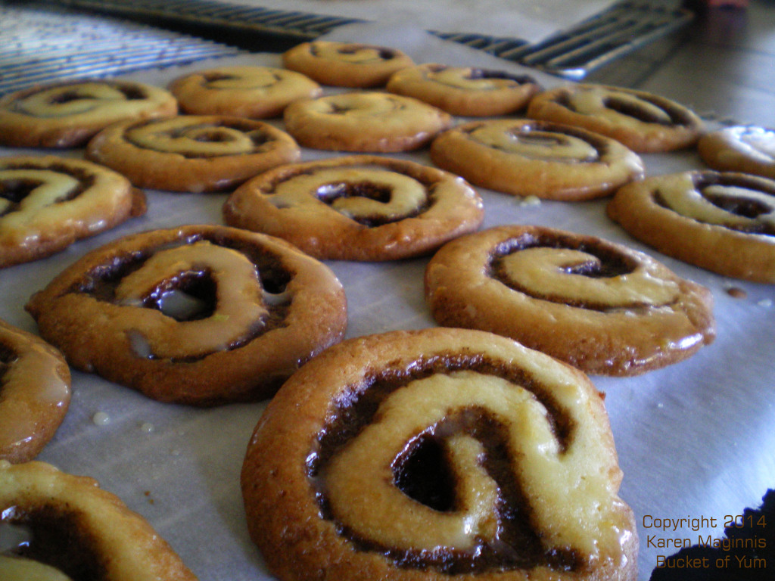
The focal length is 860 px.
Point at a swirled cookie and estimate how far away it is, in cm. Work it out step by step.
Position in the image: (194, 314)
Opposite edges: (33, 314), (345, 312)
Apparent size = sqrt((345 - 33)**2 + (314 - 312)**2) = 312 px
Real size ~ 6.8 cm
Distance = focal length * real size / apparent size = 860 * 6.8 / 312 = 18.7 cm
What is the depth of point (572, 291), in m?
0.203
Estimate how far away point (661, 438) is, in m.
0.172
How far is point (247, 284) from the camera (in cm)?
19.4
